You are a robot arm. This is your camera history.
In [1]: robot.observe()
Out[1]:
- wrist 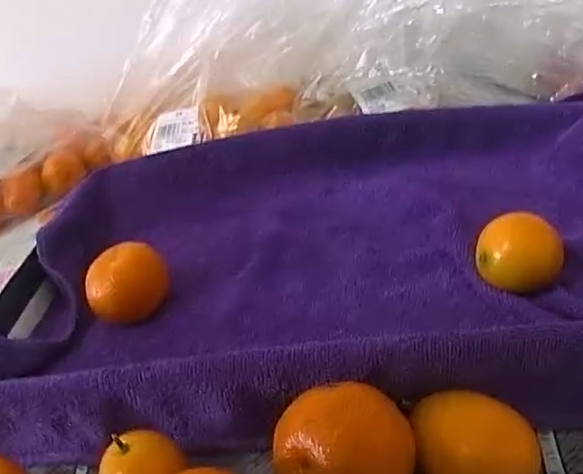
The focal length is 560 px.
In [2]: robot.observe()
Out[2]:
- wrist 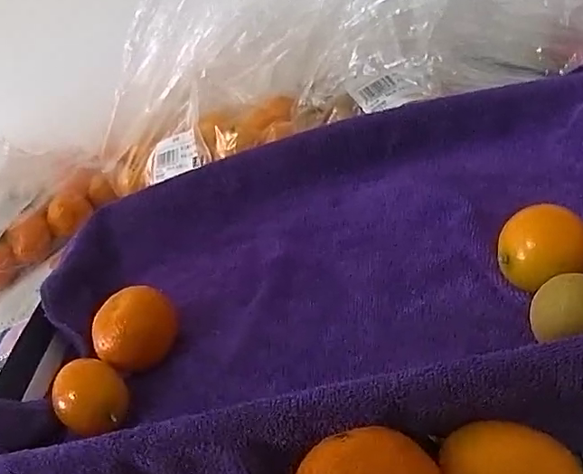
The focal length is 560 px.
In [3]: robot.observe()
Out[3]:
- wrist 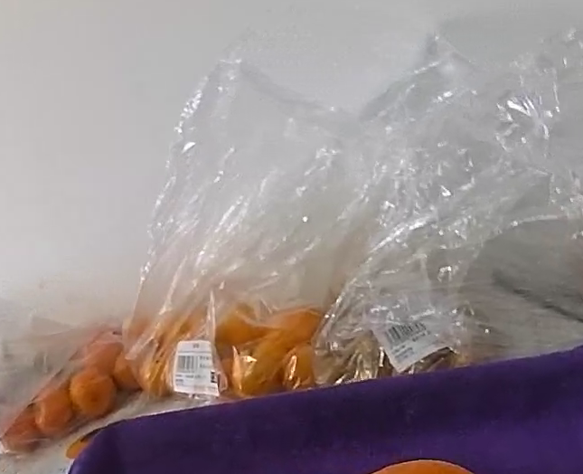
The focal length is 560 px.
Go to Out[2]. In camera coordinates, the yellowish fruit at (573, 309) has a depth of 148mm.
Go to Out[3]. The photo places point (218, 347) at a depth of 362mm.
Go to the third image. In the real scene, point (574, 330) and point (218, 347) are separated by 222mm, point to point.
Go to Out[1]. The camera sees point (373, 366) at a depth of 156mm.
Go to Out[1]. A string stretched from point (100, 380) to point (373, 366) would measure 91mm.
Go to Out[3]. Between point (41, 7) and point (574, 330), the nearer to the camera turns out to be point (574, 330).
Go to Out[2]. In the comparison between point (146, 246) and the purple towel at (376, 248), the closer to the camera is the purple towel at (376, 248).
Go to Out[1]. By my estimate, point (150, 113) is 447mm from the camera.
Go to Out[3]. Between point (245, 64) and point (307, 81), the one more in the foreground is point (245, 64).
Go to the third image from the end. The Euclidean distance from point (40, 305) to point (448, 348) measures 223mm.
